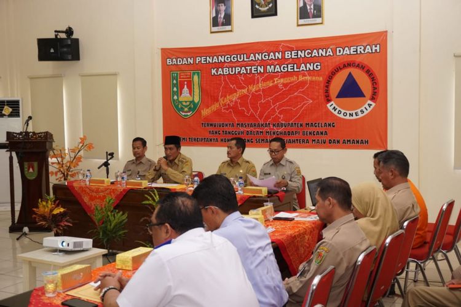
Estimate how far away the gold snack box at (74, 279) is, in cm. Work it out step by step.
Endpoints: (57, 282), (91, 271)
Actual span ≈ 17.3 cm
Apparent span = √((91 - 57)² + (282 - 271)²) = 36 px
Focal length ≈ 530 px
Depth = focal length × actual span / apparent span = 530 × 17.3 / 36 = 254.7 cm
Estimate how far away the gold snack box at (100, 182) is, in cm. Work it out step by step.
Endpoints: (89, 181), (110, 182)
Actual span ≈ 24.7 cm
Apparent span = √((110 - 89)² + (182 - 181)²) = 21 px
Depth = focal length × actual span / apparent span = 530 × 24.7 / 21 = 623.4 cm
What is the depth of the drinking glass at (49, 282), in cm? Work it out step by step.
Endpoints: (50, 270), (51, 296)
Actual span ≈ 12.2 cm
Apparent span = √((51 - 50)² + (296 - 270)²) = 26 px
Depth = focal length × actual span / apparent span = 530 × 12.2 / 26 = 248.7 cm
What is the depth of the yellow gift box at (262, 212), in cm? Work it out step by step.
Endpoints: (249, 215), (274, 211)
Actual span ≈ 20.6 cm
Apparent span = √((274 - 249)² + (215 - 211)²) = 25 px
Depth = focal length × actual span / apparent span = 530 × 20.6 / 25 = 436.7 cm
